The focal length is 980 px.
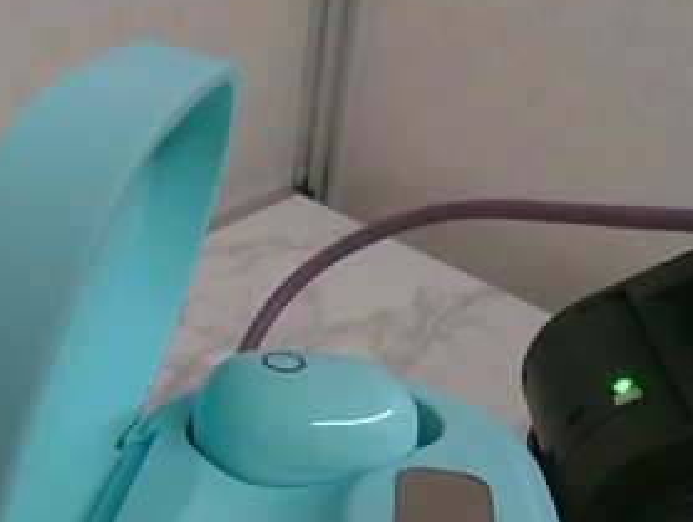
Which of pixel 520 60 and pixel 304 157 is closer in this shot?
pixel 520 60

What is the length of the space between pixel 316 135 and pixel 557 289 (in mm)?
289

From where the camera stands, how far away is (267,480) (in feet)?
0.270

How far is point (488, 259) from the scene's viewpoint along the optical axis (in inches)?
37.45

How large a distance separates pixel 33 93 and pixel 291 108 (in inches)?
12.77

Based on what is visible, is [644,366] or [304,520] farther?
[644,366]

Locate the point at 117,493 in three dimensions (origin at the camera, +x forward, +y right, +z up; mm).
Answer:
(79, -19, -19)

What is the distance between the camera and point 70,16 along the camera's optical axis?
715 mm

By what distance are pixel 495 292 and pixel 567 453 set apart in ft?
2.043

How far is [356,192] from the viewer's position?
3.362ft

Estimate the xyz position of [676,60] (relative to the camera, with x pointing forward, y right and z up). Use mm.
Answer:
(782, 257, 155)

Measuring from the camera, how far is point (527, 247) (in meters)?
0.921

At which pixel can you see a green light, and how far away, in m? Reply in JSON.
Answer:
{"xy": [622, 386], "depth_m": 0.250}

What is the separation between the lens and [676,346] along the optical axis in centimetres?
25.3

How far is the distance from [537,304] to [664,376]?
2.282ft

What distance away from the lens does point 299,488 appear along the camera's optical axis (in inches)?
3.23

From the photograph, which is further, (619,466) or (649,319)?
(649,319)

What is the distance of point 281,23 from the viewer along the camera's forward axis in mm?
918
